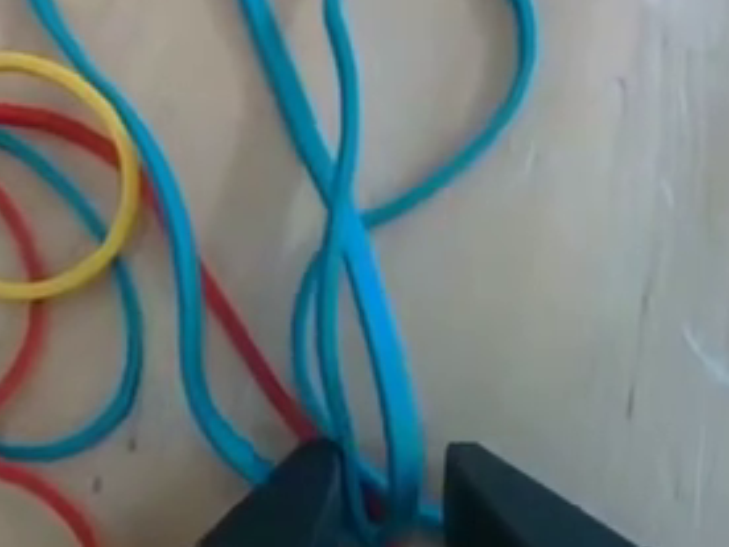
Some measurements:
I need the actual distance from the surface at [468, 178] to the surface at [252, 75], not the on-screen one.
I'd say 3.4 cm.
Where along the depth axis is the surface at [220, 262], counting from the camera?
11.5 cm, roughly.
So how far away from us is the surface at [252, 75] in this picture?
It's 12.3 cm away.
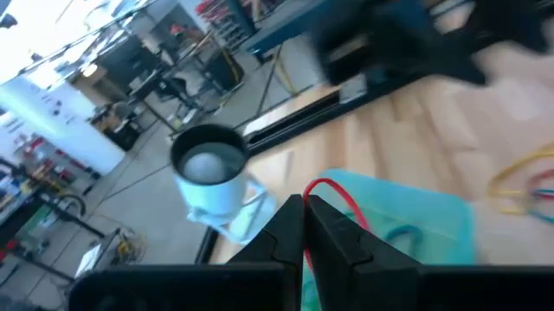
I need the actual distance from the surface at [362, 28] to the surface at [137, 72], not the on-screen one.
I'd say 427.0 cm.
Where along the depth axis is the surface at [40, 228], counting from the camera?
366.9 cm, roughly.
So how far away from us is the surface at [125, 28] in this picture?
It's 385.2 cm away.
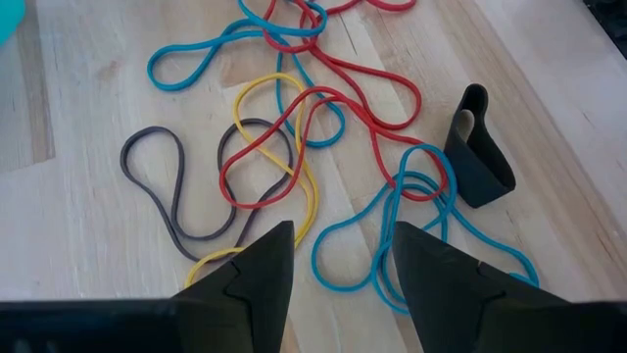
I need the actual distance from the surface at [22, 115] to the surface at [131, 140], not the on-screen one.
I'd say 6.0 cm.
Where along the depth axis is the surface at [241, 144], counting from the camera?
16.1 cm, roughly.
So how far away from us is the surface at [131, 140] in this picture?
It's 15.7 cm away.
